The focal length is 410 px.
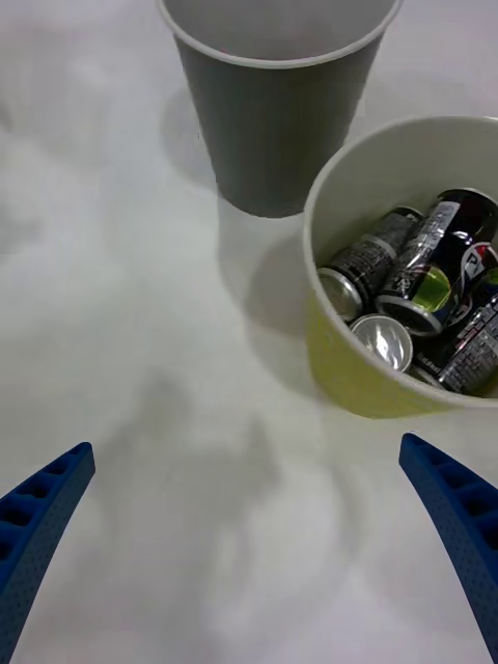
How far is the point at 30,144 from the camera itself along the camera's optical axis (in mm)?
578

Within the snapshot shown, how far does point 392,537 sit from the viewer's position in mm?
399

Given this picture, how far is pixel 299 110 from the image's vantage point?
34.9 cm

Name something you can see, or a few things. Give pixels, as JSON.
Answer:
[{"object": "green bin", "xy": [353, 374]}]

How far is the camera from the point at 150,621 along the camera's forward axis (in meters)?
0.378

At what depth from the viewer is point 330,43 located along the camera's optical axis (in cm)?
42.2

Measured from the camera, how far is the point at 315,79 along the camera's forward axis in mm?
317

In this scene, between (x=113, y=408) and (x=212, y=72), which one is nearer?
(x=212, y=72)

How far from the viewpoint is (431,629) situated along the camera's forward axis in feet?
1.227

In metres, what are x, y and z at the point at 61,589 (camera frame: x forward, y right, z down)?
(0.389, -0.177, 0.246)

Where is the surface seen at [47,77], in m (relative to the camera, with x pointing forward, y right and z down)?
(0.623, -0.306, -0.399)

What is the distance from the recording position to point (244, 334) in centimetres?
47.5

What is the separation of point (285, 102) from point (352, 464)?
349 mm

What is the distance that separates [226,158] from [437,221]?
0.237 meters

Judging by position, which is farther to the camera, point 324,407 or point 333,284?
point 324,407

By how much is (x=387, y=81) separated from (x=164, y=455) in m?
0.604

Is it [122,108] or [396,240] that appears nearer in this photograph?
[396,240]

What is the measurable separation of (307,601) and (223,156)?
458mm
